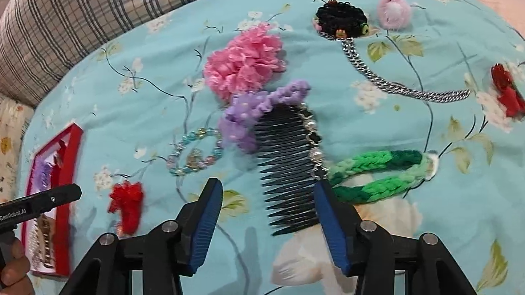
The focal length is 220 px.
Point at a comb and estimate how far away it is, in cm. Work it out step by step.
Position in the image: (287, 137)
Opposite edges: (260, 173), (321, 162)
Span in pixels = √((321 − 260)² + (173 − 162)²) = 62 px
Physical span ≈ 4.5 cm
Distance = focal length × physical span / span in pixels = 220 × 4.5 / 62 = 16.0 cm
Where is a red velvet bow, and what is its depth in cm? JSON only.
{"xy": [127, 196], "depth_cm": 20.7}
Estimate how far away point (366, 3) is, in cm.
26.0
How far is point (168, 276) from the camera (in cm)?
5.2
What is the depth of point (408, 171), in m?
0.131
